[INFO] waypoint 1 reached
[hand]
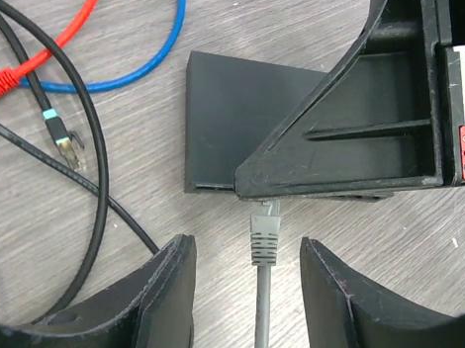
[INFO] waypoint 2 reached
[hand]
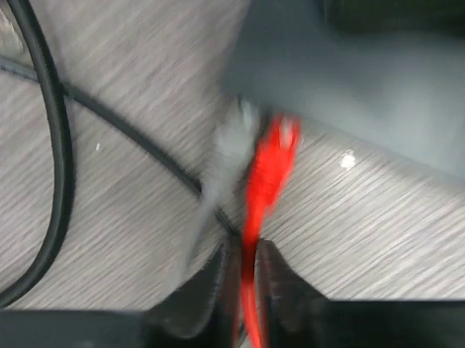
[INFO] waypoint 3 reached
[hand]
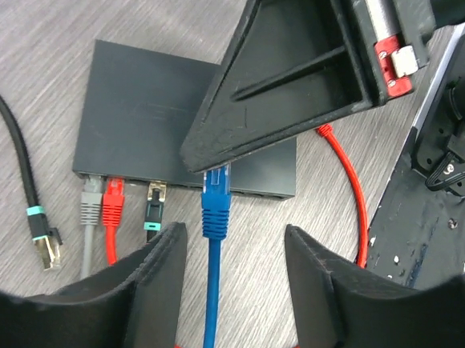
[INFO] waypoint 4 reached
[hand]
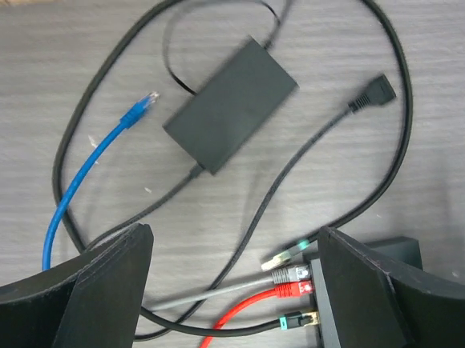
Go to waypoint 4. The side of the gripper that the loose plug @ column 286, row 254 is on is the right.
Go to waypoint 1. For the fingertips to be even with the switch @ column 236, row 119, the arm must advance 5.3 inches.
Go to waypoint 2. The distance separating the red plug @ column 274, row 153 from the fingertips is 1.5 inches.
